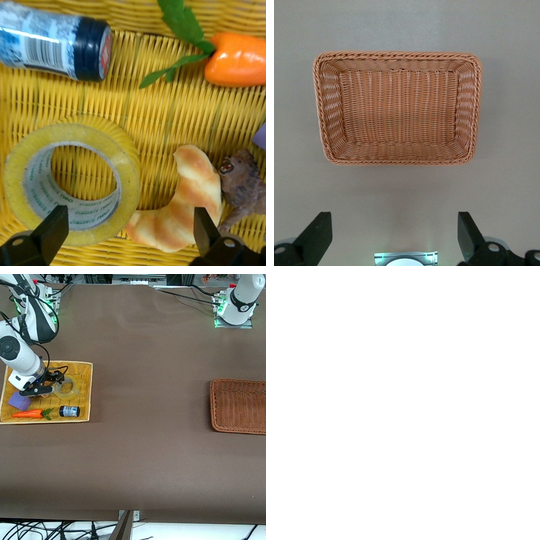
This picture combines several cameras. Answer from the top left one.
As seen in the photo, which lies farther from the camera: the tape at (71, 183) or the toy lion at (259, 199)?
The tape.

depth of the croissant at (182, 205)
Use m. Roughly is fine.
0.20 m.

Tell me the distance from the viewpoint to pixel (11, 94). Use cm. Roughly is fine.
22 cm.

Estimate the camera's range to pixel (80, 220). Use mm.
202 mm.

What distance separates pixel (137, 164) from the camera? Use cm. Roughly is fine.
21 cm.

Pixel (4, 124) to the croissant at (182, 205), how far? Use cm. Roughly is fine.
19 cm.

